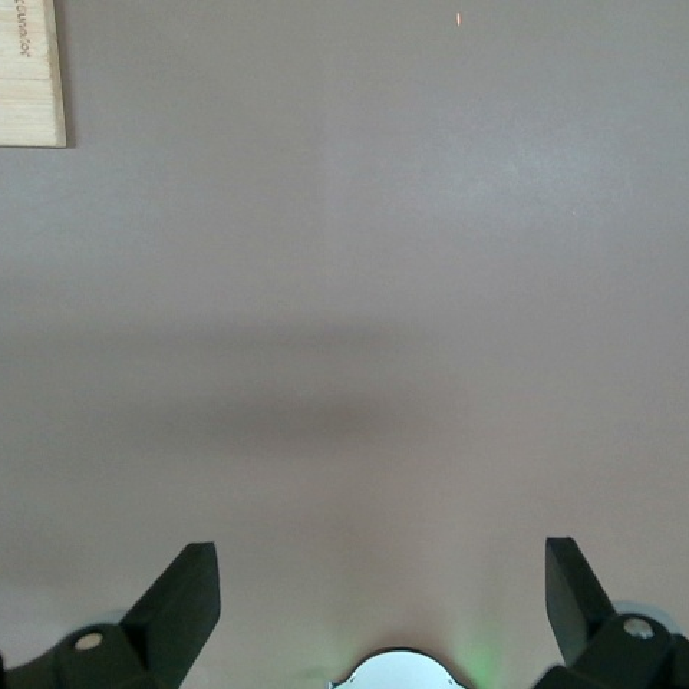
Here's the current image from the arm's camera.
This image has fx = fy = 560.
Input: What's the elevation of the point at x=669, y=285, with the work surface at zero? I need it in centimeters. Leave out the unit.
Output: 0.0
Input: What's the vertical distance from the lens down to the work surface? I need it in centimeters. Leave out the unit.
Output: 61.5
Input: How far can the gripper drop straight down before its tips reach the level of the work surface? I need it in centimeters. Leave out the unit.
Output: 46.6
